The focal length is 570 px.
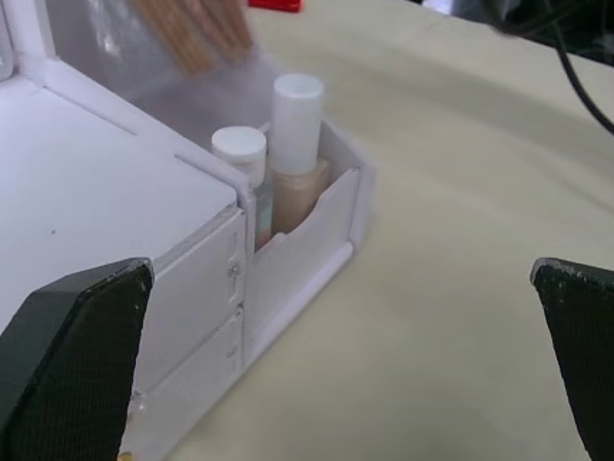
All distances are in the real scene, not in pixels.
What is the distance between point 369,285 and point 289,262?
77 millimetres

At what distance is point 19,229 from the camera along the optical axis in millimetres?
186

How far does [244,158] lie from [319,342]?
0.119 m

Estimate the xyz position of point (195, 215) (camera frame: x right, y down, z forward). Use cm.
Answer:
(-3.9, -0.5, 19.6)

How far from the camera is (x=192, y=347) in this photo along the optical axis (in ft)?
0.711

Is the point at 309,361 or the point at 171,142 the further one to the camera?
the point at 309,361

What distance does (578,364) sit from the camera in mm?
89

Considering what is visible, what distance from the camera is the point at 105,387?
78 millimetres

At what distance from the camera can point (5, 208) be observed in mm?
193

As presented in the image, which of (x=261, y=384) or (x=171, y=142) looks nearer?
(x=171, y=142)

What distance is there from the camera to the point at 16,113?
9.28 inches

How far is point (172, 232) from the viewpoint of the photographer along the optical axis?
0.189 meters

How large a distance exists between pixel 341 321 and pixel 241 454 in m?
0.096

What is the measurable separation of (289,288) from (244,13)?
0.498ft

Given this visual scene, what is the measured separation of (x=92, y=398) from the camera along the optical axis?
7.4 cm

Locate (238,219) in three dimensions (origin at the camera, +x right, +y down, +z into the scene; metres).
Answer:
(-0.025, -0.004, 0.206)

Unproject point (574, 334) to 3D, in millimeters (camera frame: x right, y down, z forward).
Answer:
(43, 17, 91)

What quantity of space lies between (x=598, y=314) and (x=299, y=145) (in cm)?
20.6

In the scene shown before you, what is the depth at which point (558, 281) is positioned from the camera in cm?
9.6
